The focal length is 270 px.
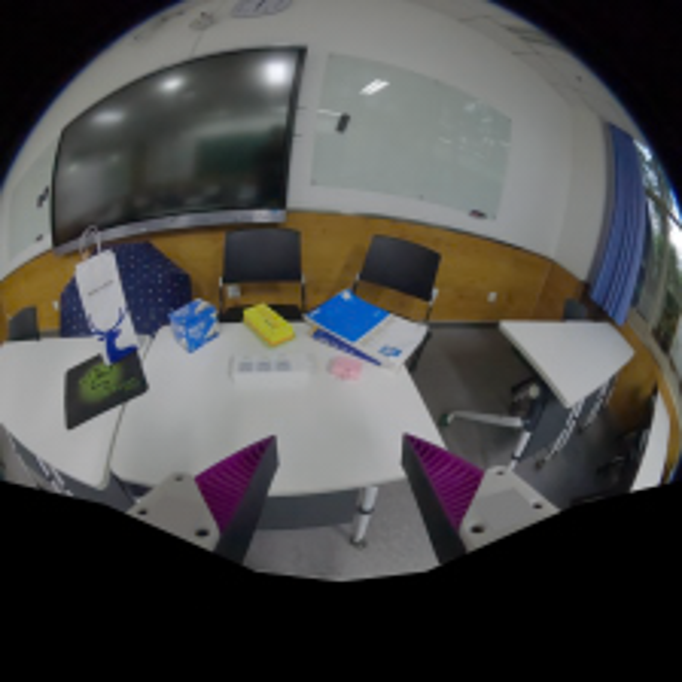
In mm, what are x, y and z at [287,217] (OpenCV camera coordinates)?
(-329, -749, 1492)

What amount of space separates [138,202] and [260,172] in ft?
2.586

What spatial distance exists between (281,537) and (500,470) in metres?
1.179

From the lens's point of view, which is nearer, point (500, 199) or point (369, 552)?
point (369, 552)

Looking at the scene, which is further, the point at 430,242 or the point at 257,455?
the point at 430,242

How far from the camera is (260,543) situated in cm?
85.1

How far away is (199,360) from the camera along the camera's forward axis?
0.605 metres

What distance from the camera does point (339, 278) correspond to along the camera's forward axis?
72.22 inches

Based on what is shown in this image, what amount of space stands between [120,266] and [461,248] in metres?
2.320

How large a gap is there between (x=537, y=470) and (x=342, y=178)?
2.258m

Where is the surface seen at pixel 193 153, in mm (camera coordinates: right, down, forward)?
(-811, -1019, 999)

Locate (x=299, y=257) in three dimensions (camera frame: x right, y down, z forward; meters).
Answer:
(-0.228, -0.454, 1.404)

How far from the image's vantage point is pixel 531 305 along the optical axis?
2540 mm

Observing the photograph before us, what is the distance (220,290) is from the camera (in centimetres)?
135.5

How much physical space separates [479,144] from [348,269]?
4.677ft

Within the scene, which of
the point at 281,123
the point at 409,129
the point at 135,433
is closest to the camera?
the point at 135,433

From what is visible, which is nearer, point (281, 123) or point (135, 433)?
point (135, 433)

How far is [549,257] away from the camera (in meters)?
2.131

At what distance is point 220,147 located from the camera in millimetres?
1033

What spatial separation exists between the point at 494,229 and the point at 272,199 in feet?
5.809

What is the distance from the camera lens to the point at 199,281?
159.3 centimetres

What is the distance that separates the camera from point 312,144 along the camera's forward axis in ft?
4.056

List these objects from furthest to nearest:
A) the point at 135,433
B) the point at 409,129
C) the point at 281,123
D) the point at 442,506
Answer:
the point at 409,129
the point at 281,123
the point at 135,433
the point at 442,506
